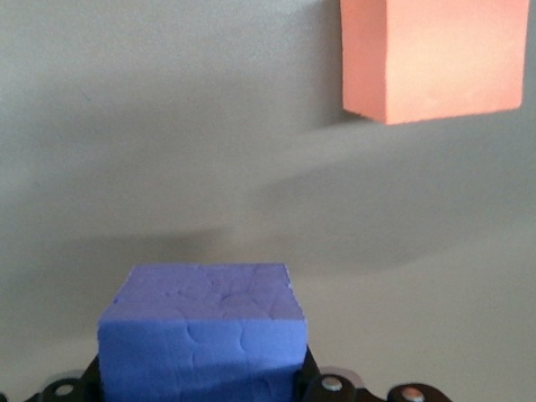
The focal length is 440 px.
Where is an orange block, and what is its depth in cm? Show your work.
Position in the image: (437, 35)
Edge pixels: (343, 49), (527, 28)
Size in the image = √((527 - 343)² + (49 - 28)²) = 185 px
Real size ≈ 7.9 cm
Depth = focal length · real size / size in the image = 440 · 7.9 / 185 = 18.8 cm
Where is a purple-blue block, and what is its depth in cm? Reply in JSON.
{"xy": [201, 344], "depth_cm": 11.9}
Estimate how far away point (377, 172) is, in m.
0.250
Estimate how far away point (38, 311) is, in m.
0.266
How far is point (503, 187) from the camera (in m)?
0.257
